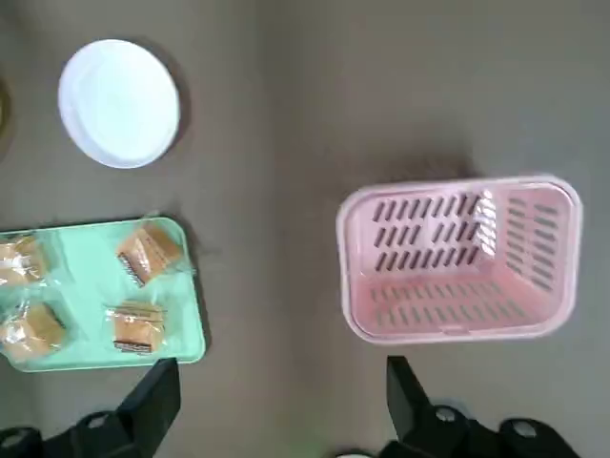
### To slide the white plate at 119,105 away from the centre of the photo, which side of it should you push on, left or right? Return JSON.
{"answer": "right"}

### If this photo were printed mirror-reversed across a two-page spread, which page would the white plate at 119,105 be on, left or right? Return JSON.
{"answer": "right"}

